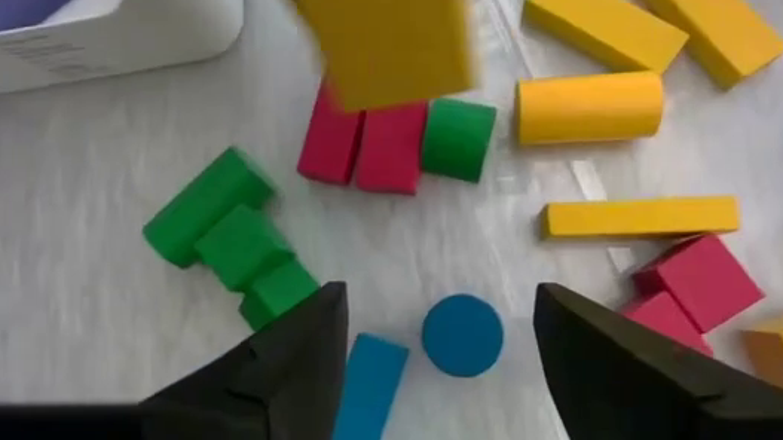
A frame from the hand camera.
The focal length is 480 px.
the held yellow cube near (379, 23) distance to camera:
9 cm.
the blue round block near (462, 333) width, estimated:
3 cm.
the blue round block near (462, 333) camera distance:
17 cm.
